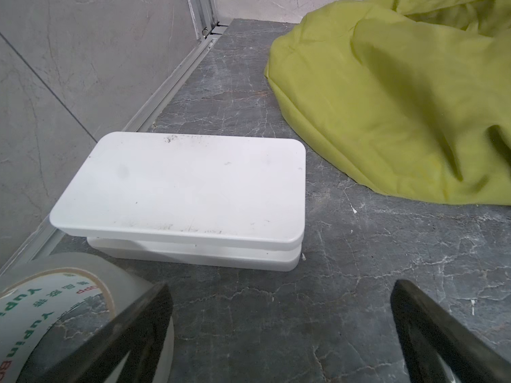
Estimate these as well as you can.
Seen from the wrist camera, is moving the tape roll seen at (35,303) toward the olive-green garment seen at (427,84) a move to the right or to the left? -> right
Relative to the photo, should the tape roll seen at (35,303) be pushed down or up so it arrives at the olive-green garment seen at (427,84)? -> up
